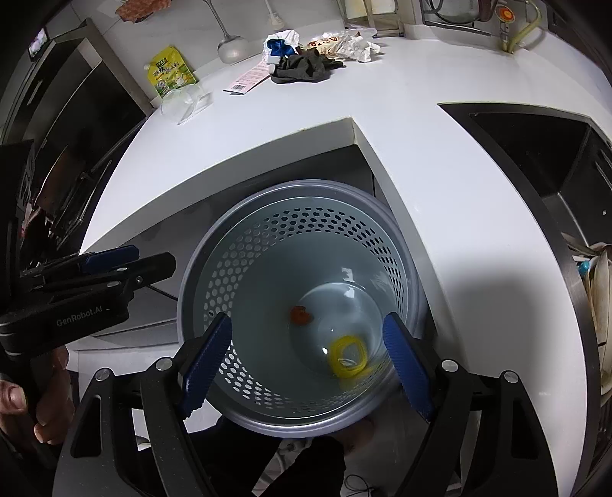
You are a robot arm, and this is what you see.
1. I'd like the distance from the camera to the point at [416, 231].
~13.0 centimeters
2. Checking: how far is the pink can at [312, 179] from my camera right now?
Not in frame
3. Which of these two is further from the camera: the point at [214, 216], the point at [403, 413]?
The point at [403, 413]
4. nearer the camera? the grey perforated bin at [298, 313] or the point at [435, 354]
The point at [435, 354]
